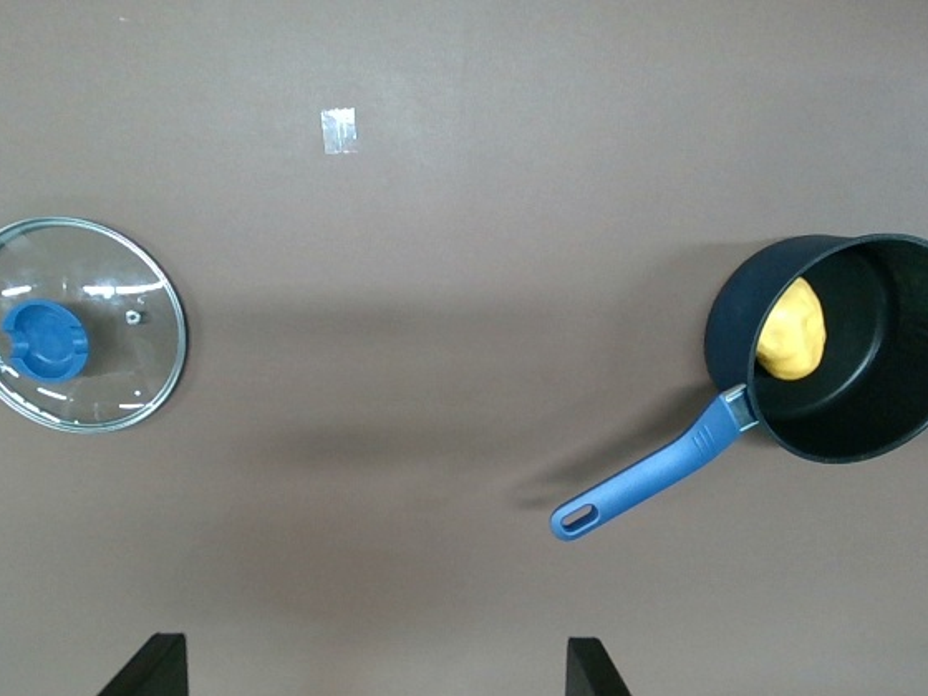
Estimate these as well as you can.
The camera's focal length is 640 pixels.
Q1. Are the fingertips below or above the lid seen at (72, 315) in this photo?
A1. The fingertips appear below the lid seen at (72, 315) in the photo.

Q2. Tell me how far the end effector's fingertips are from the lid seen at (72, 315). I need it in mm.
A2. The straight-line distance between the gripper tips and the lid seen at (72, 315) is 391 mm.

